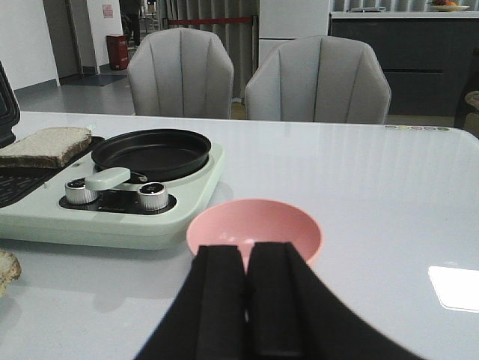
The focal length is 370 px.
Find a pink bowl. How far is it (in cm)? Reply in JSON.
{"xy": [242, 223], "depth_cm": 41.3}
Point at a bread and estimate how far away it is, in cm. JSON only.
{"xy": [50, 148], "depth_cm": 53.2}
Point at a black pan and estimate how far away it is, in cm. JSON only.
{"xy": [160, 155], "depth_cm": 55.6}
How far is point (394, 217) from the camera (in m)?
0.493
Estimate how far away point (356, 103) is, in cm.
123.9
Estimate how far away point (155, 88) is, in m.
1.771
